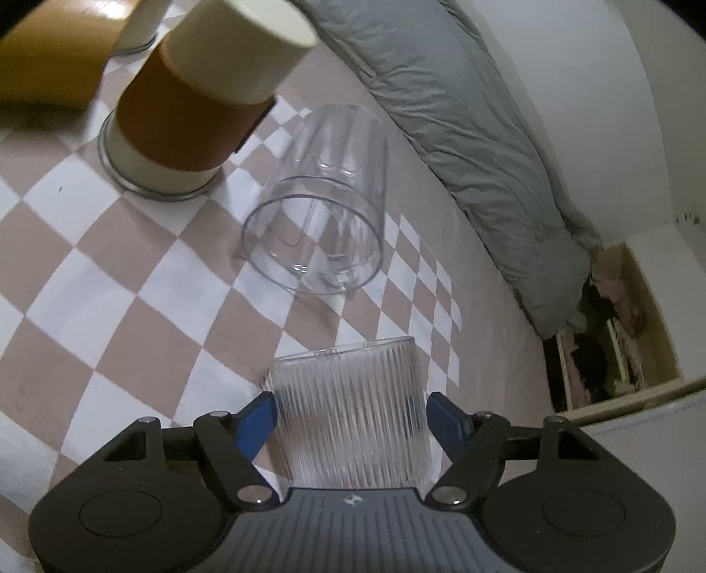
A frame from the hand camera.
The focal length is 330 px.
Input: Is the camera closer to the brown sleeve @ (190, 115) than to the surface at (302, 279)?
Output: Yes
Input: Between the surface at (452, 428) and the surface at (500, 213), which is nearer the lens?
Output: Pretty sure it's the surface at (452, 428).
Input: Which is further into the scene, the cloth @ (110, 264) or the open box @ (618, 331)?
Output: I think the open box.
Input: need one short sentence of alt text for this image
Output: A black robot gripper reaches around a clear cup on a checkered surface with other cups nearby.
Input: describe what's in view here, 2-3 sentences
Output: A black two-fingered gripper is around a clear ribbed cup on a brown-and-white checkered surface. A smooth clear tumbler sits behind it, with cream and brown cup-like items at the upper left. Grey fabric and an open wooden-looking box with things in it are off to the right.
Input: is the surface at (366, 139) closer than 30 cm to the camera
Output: Yes
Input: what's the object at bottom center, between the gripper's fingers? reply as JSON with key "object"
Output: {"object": "clear ribbed cup"}
